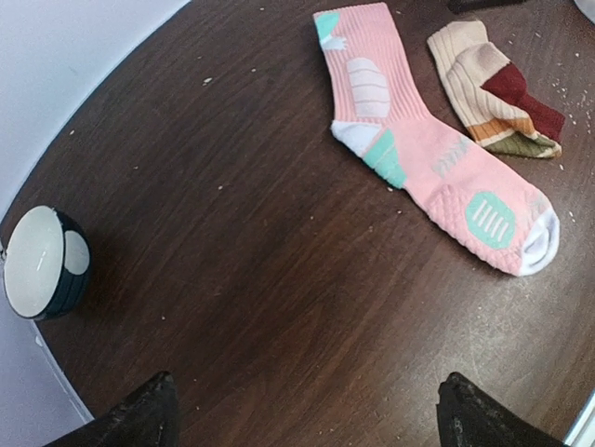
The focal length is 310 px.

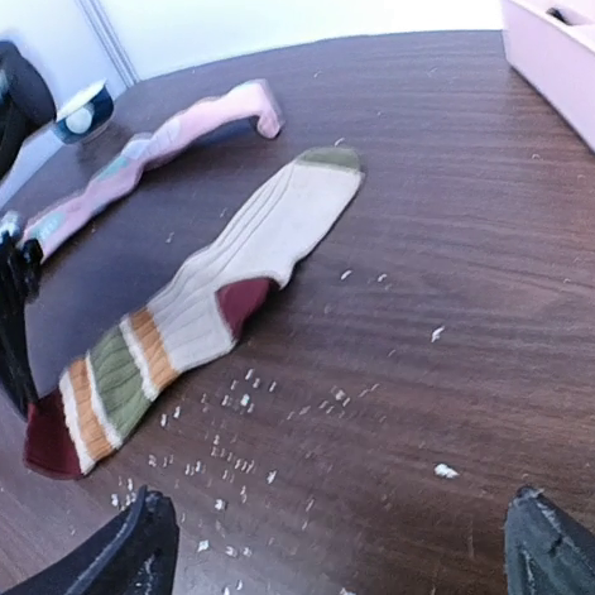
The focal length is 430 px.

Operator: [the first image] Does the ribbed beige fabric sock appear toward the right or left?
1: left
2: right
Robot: 2: right
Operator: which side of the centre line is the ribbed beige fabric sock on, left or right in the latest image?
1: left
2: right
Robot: 1: left
